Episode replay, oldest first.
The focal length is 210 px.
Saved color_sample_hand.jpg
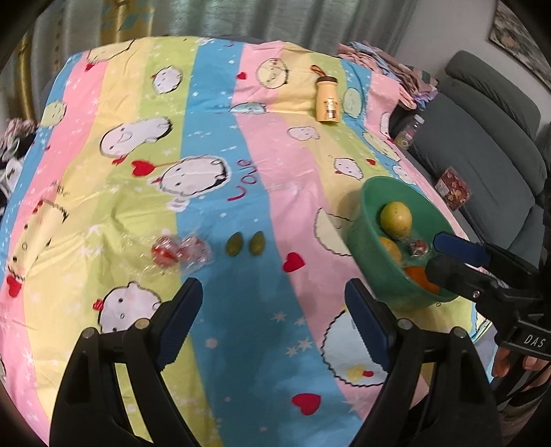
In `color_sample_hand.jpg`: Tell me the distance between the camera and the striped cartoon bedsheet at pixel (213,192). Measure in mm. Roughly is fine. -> 258 mm
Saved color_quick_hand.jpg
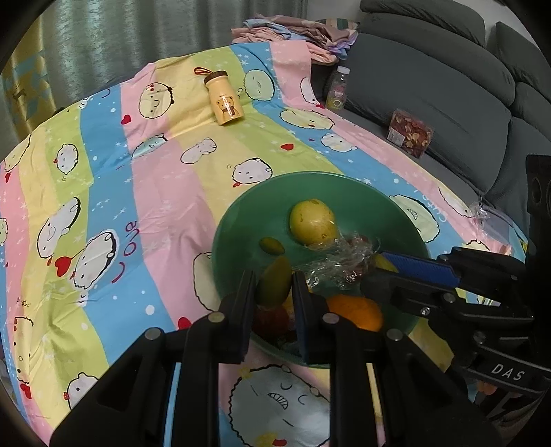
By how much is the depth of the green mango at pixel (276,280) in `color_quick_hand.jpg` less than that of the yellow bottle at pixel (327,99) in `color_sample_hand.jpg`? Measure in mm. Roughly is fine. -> 376 mm
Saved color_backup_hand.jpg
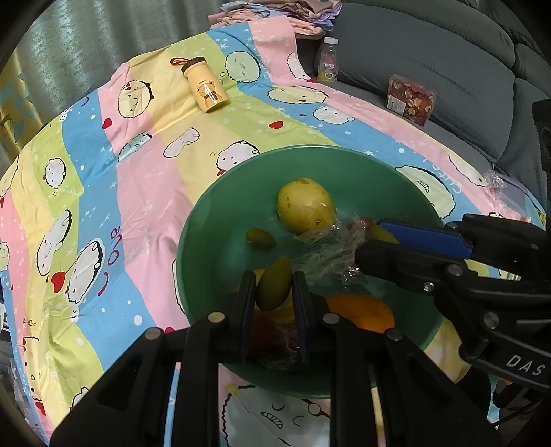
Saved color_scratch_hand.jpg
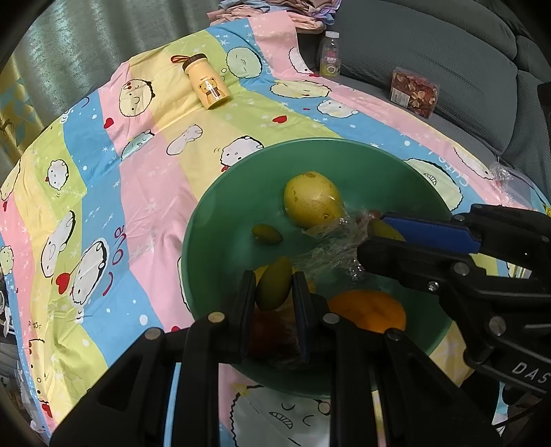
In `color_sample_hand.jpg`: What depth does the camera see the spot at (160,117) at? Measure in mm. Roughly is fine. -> 379 mm
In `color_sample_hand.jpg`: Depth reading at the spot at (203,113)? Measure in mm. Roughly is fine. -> 433 mm
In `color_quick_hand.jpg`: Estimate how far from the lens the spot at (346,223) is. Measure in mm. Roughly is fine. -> 252 mm
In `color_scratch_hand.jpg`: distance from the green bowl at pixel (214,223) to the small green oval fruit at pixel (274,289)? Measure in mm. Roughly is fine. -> 83 mm
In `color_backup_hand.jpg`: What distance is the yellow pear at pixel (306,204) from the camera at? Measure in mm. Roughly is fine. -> 186 mm
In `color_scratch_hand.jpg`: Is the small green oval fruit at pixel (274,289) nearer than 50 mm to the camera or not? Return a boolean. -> False
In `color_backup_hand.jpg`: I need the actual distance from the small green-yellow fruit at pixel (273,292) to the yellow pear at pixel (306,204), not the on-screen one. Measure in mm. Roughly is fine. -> 98 mm
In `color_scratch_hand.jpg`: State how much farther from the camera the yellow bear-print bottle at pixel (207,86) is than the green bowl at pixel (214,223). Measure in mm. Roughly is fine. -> 202 mm
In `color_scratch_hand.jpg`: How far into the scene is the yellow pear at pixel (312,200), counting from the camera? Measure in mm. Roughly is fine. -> 180 mm
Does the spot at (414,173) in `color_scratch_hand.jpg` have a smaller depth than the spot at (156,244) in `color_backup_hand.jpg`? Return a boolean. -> True
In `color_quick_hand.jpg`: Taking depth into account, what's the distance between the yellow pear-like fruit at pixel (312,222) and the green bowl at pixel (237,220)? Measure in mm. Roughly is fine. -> 79 mm
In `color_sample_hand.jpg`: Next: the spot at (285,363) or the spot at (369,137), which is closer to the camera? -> The spot at (285,363)
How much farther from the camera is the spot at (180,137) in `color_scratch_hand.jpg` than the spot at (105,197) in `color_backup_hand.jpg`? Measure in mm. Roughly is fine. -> 61 mm
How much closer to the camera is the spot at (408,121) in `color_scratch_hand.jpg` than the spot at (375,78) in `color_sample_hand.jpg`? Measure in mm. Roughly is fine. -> 199 mm
